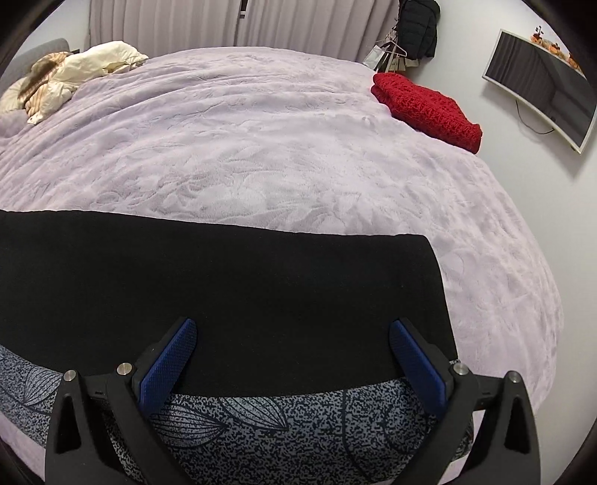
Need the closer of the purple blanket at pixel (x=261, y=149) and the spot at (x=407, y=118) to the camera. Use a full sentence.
Between the purple blanket at pixel (x=261, y=149) and the spot at (x=407, y=118), the one more in the foreground is the purple blanket at pixel (x=261, y=149).
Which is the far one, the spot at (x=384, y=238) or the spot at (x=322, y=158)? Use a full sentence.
Given the spot at (x=384, y=238) and the spot at (x=322, y=158), the farther one from the lens is the spot at (x=322, y=158).
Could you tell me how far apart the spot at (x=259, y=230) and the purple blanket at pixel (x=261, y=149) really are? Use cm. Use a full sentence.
A straight line from the spot at (x=259, y=230) to the purple blanket at pixel (x=261, y=149) would be 10.8 centimetres long.
